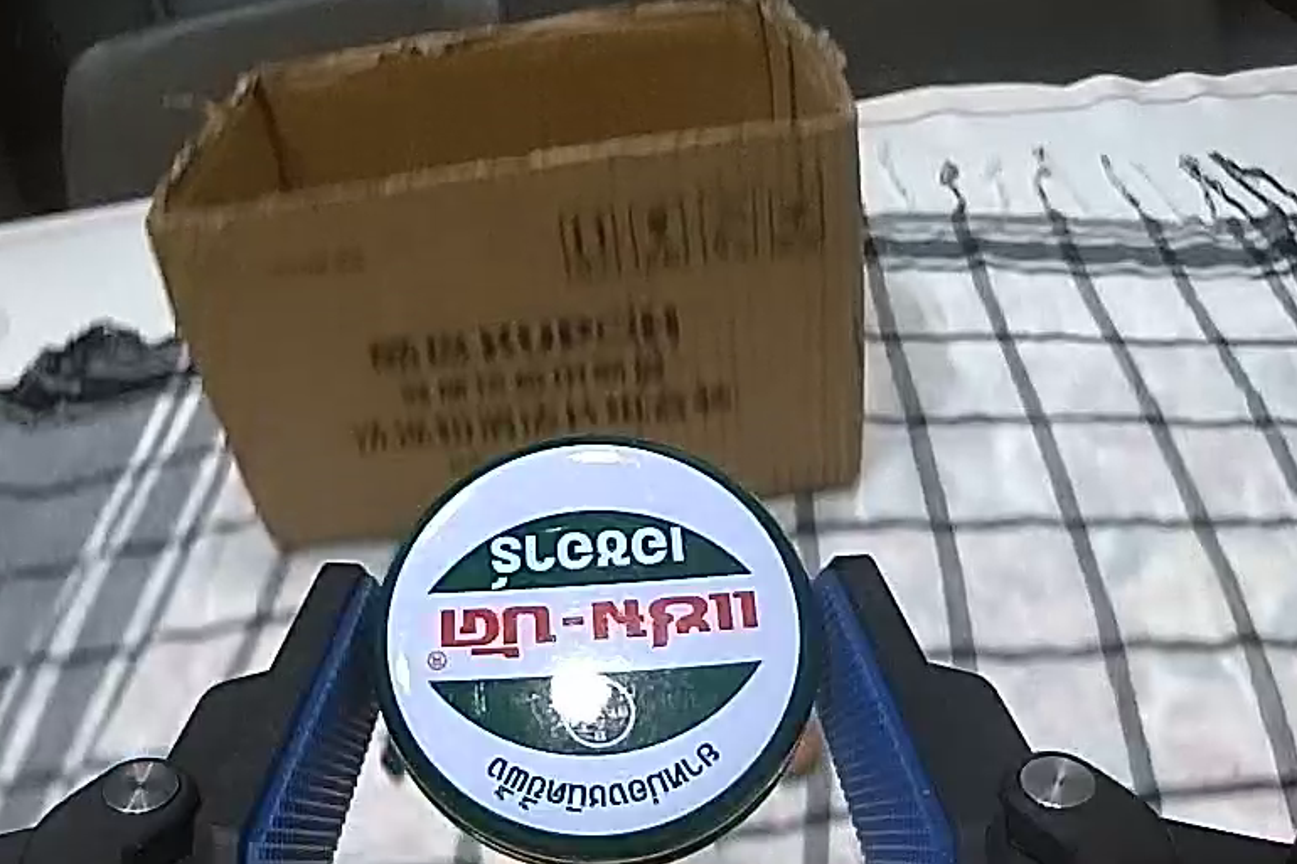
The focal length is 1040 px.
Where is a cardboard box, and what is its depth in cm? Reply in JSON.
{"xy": [425, 256], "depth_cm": 31.7}
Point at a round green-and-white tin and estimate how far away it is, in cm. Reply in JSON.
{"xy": [602, 644], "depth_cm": 10.3}
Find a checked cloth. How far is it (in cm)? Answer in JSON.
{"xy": [1220, 469], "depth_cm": 35.4}
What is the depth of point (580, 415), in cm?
35.5
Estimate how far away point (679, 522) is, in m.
0.110
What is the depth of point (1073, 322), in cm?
44.4
